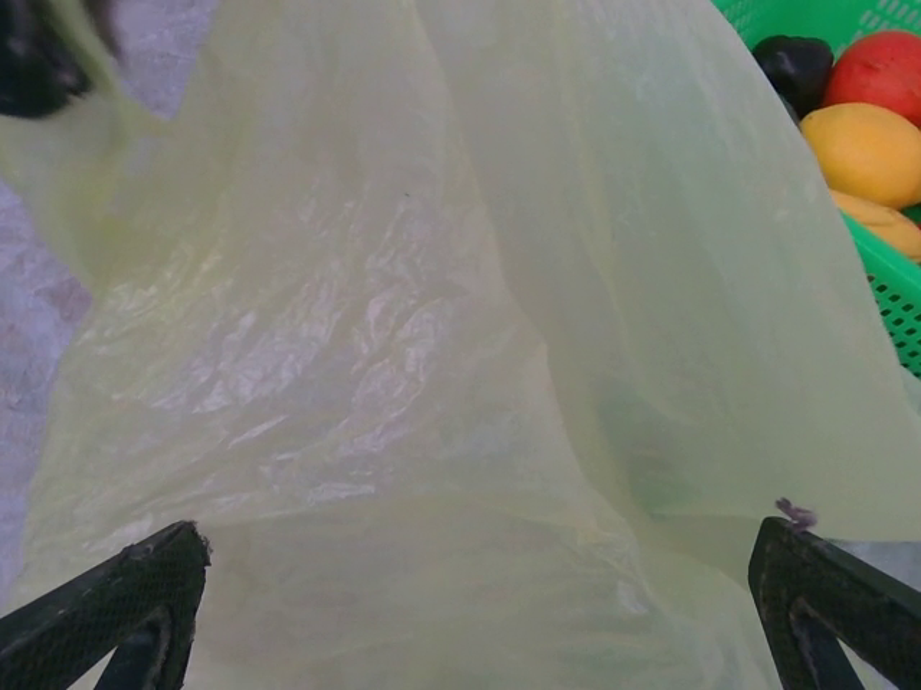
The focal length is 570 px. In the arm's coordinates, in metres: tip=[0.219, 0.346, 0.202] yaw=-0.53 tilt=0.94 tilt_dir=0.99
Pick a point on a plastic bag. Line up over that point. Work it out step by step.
Plastic bag: pixel (557, 427)
Spot straight below the gripper: (453, 604)
Offset right in the picture ≈ 0.048 m
Offset up in the picture ≈ 0.077 m
Picture right, in the arm's axes = (cos(yaw), sin(yaw)) = (cos(-0.53), sin(-0.53)) = (0.863, -0.506)
Picture up, in the arm's axes = (-sin(yaw), cos(yaw)) = (0.506, 0.863)
Move = offset right × picture right + offset up × picture up = 0.048 × (0.863, -0.506) + 0.077 × (0.506, 0.863) = (0.080, 0.042) m
Target = tip + move = (0.219, 0.346) + (0.080, 0.042) = (0.299, 0.388) m
Length of the move = √(0.080² + 0.042²) = 0.090 m
Already lined up (within 0.02 m)? 0.090 ≥ 0.02, so no
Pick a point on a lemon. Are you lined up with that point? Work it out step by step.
Lemon: pixel (865, 144)
Spot straight below the gripper: (453, 604)
Offset right in the picture ≈ 0.250 m
Offset up in the picture ≈ 0.256 m
Picture right, in the arm's axes = (cos(yaw), sin(yaw)) = (cos(-0.53), sin(-0.53)) = (0.863, -0.506)
Picture up, in the arm's axes = (-sin(yaw), cos(yaw)) = (0.506, 0.863)
Move = offset right × picture right + offset up × picture up = 0.250 × (0.863, -0.506) + 0.256 × (0.506, 0.863) = (0.345, 0.094) m
Target = tip + move = (0.219, 0.346) + (0.345, 0.094) = (0.564, 0.440) m
Length of the move = √(0.345² + 0.094²) = 0.358 m
Lined up (within 0.02 m)? 0.358 ≥ 0.02, so no
